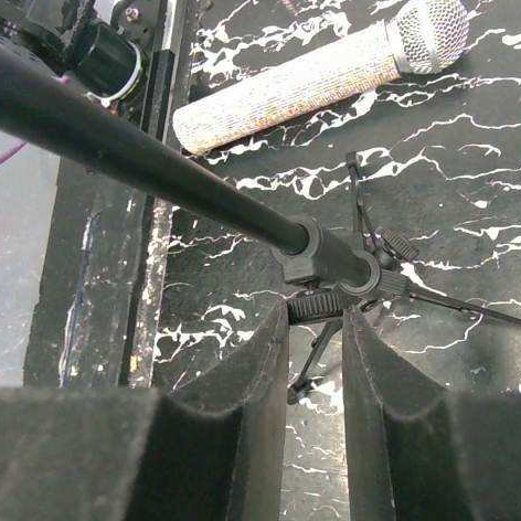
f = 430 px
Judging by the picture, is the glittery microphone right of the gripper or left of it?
Right
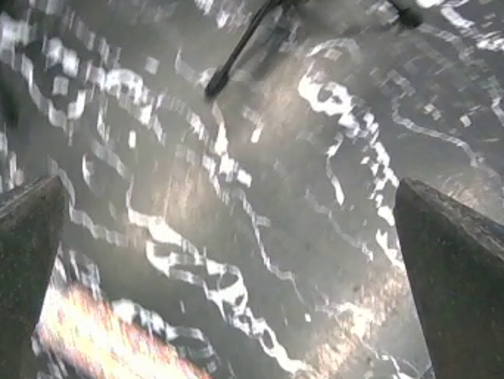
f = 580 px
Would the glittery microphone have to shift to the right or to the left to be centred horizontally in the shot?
Right
